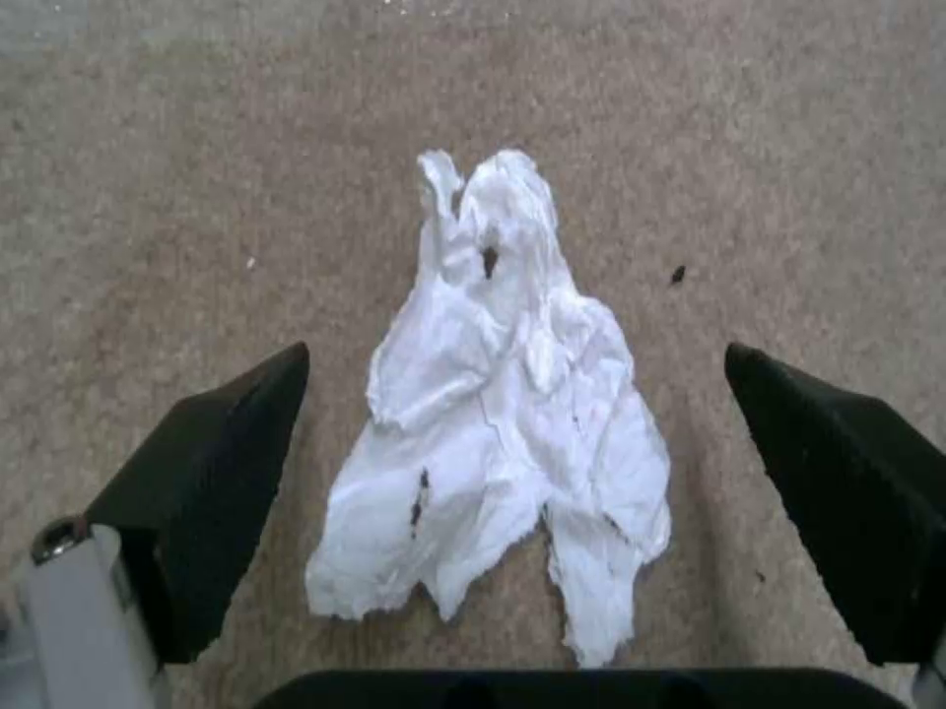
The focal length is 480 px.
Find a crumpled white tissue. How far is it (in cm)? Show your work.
Position in the image: (503, 414)
Opposite edges: (369, 369), (667, 450)
Size in pixels = √((667 - 369)² + (450 - 369)²) = 309 px
True size ≈ 7.3 cm
Depth = focal length × true size / size in pixels = 480 × 7.3 / 309 = 11.3 cm
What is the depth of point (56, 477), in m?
0.119
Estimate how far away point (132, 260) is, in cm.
13.6
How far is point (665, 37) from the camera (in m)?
0.171
